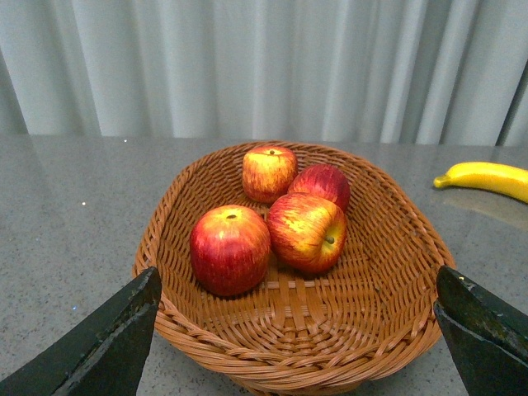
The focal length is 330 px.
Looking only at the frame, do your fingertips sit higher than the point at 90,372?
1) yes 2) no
1
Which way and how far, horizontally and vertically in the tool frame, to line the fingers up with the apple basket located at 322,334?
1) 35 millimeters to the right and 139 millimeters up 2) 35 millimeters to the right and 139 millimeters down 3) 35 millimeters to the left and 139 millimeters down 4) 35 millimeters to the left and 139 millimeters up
2
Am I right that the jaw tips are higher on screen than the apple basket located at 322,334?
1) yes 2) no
1
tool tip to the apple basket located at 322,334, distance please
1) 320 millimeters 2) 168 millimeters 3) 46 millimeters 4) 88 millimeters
2
